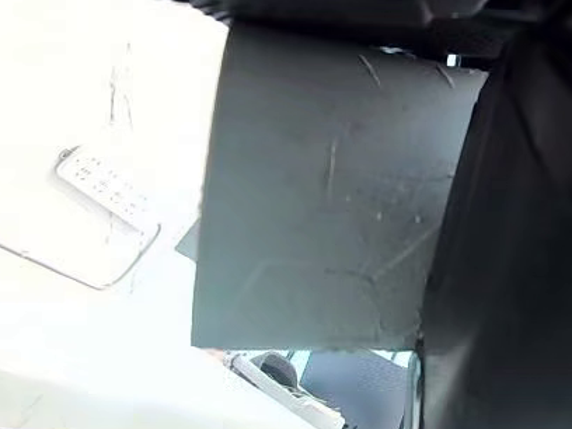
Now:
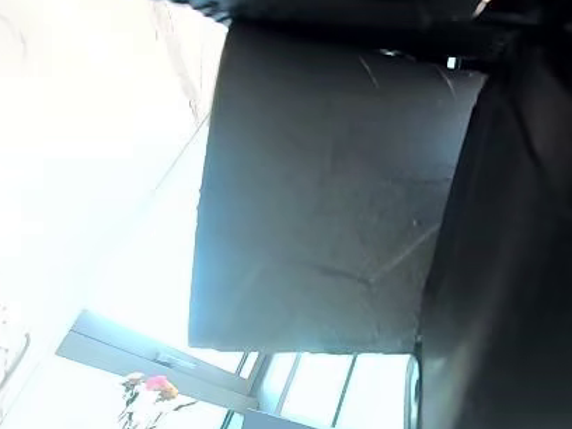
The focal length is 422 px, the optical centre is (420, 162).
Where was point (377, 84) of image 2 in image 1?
moved
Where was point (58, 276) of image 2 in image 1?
[185, 181]
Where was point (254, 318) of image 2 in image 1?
moved
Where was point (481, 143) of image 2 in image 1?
on the gripper
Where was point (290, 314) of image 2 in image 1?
moved
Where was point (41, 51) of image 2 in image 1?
out of view
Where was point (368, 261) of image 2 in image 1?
moved
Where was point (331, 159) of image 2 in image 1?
moved
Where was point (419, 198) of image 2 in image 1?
moved
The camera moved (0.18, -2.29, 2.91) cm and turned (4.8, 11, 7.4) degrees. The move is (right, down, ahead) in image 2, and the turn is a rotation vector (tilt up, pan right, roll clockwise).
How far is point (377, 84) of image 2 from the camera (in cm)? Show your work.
In image 1: it moved, so can't triangulate
Depth: about 7.4 cm
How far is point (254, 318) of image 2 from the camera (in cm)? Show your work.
In image 1: it moved, so can't triangulate
Depth: about 7.8 cm
